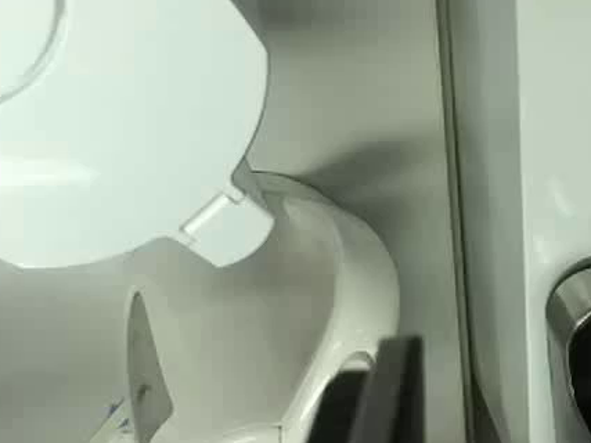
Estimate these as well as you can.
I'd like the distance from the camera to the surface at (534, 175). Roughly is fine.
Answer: Approximately 593 mm
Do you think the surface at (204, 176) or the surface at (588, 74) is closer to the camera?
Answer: The surface at (204, 176)
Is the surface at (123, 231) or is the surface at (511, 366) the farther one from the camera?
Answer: The surface at (511, 366)
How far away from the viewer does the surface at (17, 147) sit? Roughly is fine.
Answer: Approximately 397 mm
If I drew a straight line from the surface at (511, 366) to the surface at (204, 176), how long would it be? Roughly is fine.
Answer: Approximately 366 mm
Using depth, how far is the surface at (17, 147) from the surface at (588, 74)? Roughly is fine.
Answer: Approximately 319 mm
